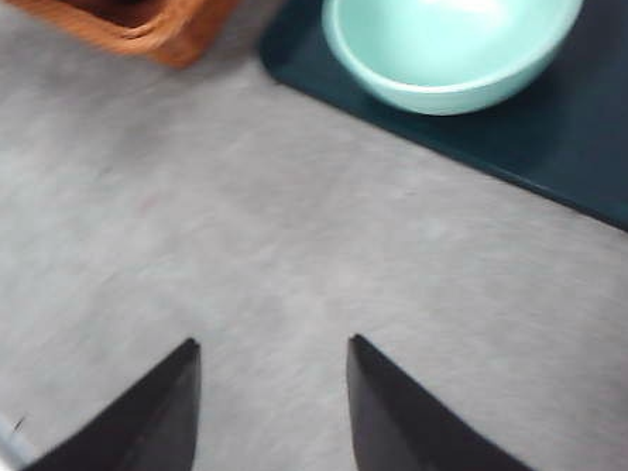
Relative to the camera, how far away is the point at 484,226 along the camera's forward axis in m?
0.329

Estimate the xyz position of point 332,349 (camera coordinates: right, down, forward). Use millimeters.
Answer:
(9, 57, 323)

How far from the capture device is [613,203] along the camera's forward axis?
311 millimetres

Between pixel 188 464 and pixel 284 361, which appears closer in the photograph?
pixel 188 464

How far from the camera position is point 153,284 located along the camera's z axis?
36.3cm

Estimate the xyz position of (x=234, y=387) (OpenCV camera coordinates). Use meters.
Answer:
(-0.040, 0.077, 0.327)

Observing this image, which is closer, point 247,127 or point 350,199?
point 350,199

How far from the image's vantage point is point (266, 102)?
0.394m

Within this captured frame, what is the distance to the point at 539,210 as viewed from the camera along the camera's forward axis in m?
0.325

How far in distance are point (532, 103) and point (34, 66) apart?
35.1 centimetres

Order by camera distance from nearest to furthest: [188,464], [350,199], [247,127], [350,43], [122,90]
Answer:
1. [188,464]
2. [350,43]
3. [350,199]
4. [247,127]
5. [122,90]

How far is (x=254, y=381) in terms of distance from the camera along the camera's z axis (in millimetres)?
326

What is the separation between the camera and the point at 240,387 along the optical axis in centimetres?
32.6

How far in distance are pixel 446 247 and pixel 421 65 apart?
0.111 m

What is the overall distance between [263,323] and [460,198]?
0.123 metres

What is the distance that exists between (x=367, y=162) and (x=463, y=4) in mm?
110

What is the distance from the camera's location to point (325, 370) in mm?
319

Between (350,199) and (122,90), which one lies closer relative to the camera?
(350,199)

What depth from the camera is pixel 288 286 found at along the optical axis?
0.341 metres

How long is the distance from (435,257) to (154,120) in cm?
20.6

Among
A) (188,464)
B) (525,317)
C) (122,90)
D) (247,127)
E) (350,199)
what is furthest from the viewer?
(122,90)

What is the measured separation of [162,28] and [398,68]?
0.137 m

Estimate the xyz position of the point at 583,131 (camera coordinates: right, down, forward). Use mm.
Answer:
(136, -53, 332)
